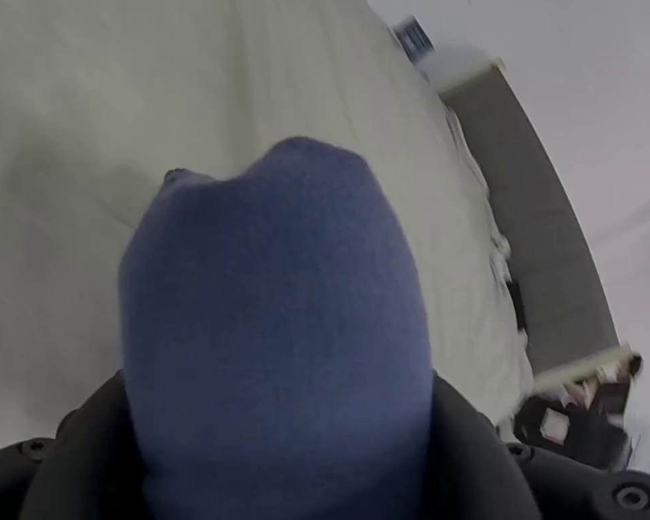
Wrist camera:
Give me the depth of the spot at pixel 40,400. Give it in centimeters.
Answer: 12.5 centimeters
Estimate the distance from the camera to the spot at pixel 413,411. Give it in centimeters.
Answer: 7.5 centimeters
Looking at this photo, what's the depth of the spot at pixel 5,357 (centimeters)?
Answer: 11.7 centimeters
